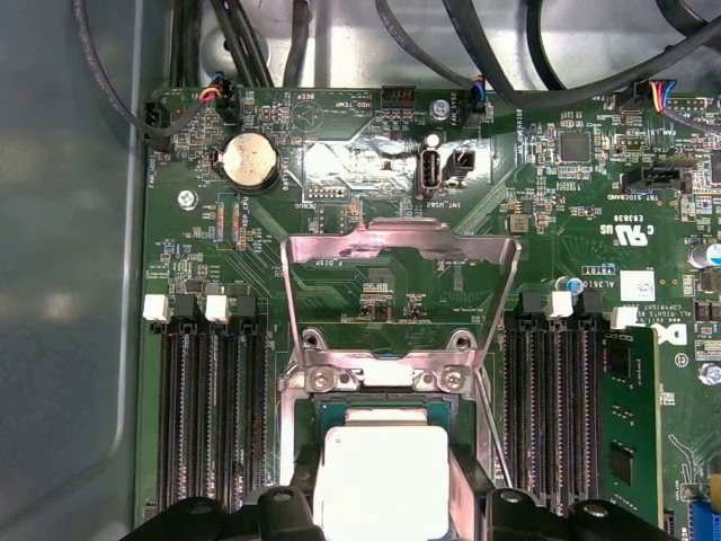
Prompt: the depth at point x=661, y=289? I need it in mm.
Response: 167 millimetres

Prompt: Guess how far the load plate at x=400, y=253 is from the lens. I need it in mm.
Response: 166 millimetres

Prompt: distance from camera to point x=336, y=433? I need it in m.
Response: 0.149 metres

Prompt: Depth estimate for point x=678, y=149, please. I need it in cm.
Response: 17.0 centimetres

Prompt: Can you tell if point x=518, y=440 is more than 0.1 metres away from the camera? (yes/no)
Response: yes

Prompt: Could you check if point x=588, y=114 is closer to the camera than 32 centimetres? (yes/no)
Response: yes

